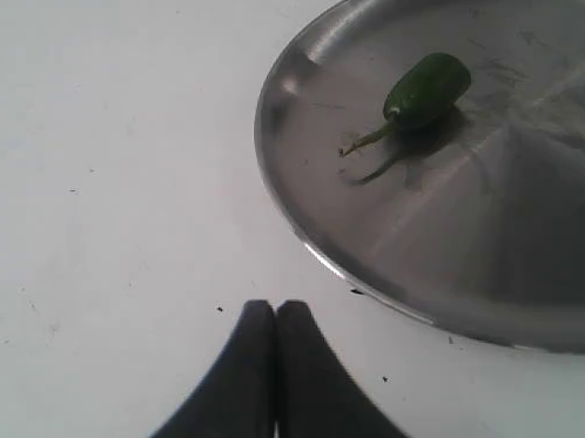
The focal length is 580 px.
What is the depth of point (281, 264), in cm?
25.7
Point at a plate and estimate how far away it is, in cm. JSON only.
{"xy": [552, 274], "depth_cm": 23.5}
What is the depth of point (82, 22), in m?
0.424
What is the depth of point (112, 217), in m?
0.290
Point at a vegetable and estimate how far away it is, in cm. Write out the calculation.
Position in the image: (425, 89)
Opposite edges: (388, 94), (422, 128)
Size in pixels = sqrt((422 - 388)^2 + (128 - 94)^2) = 48 px
Physical size: about 2.4 cm
Distance = focal length * physical size / size in pixels = 580 * 2.4 / 48 = 29.0 cm
